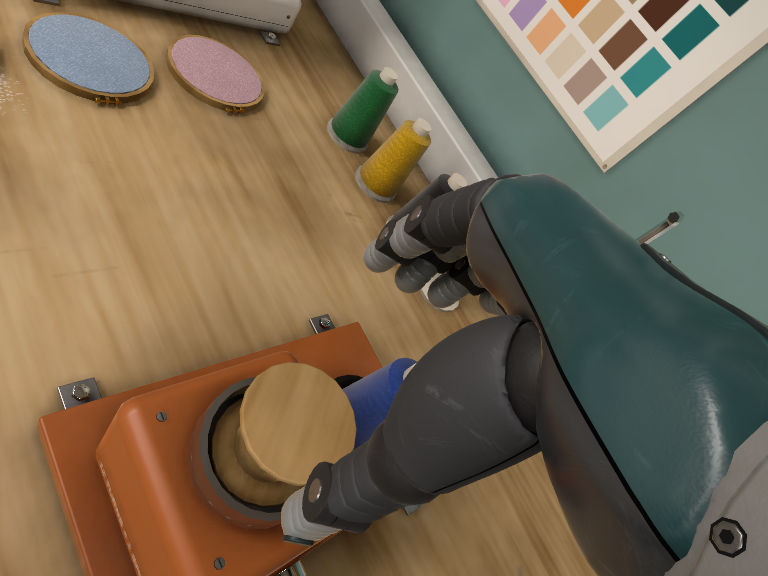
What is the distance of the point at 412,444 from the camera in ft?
0.366

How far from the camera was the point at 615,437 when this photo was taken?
7.3 centimetres

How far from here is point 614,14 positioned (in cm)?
60.7

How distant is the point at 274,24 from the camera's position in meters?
0.731

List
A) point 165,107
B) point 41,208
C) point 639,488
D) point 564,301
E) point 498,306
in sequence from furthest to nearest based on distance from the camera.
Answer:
1. point 165,107
2. point 41,208
3. point 498,306
4. point 564,301
5. point 639,488

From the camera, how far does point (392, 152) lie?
2.076 ft

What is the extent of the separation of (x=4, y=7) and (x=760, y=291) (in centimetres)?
83.3

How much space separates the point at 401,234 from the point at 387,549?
341 mm

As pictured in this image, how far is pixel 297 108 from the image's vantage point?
0.688 m

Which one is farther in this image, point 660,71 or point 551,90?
point 551,90

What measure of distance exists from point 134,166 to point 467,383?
19.27 inches

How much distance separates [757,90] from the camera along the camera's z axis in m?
0.529

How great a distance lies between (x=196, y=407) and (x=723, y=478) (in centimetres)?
28.0

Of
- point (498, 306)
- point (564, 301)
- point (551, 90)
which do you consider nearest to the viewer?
point (564, 301)

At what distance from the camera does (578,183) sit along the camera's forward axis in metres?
0.675

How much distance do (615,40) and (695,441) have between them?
0.671 m

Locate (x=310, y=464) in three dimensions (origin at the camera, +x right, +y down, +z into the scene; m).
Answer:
(-0.036, 0.086, 0.251)

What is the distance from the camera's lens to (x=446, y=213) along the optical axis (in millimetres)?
161

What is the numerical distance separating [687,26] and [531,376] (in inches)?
24.85

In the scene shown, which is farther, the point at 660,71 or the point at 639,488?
the point at 660,71

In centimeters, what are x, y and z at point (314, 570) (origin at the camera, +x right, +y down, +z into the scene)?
(-5.3, 21.6, 39.2)

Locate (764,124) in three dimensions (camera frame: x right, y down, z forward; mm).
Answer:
(392, -169, 530)

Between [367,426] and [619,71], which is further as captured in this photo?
[619,71]
